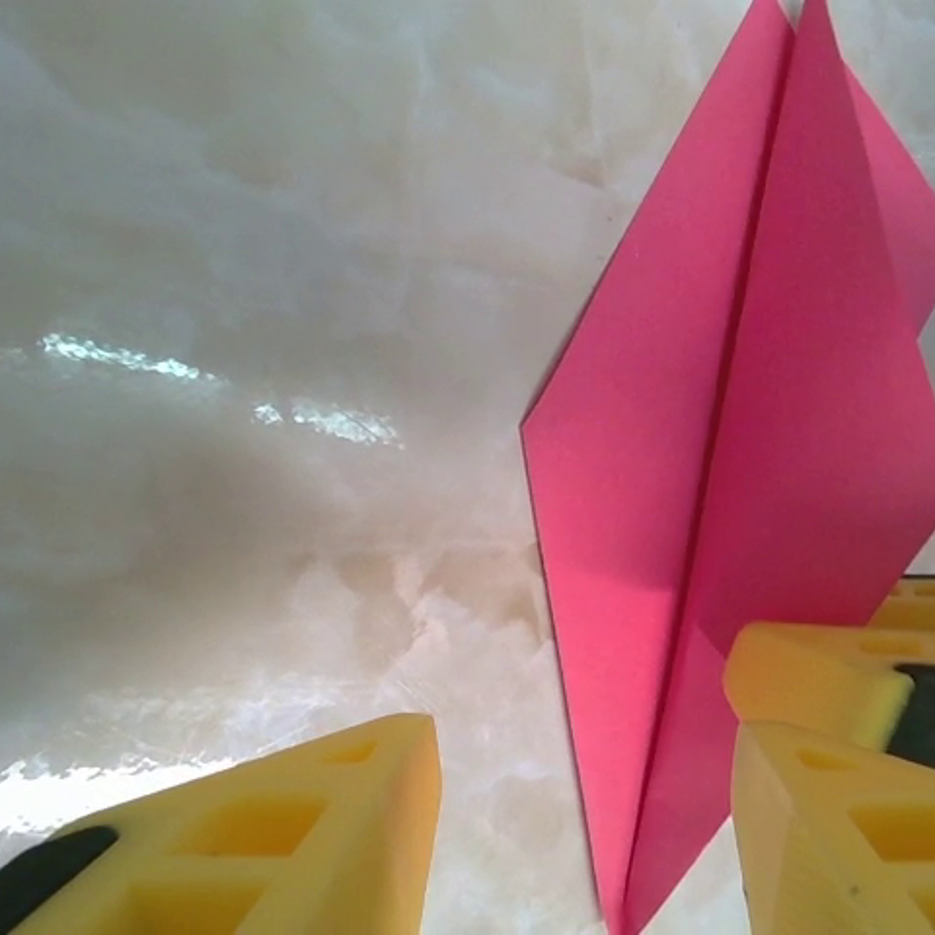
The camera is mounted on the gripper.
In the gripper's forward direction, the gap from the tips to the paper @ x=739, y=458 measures 7.6 centimeters.
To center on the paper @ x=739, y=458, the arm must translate right.
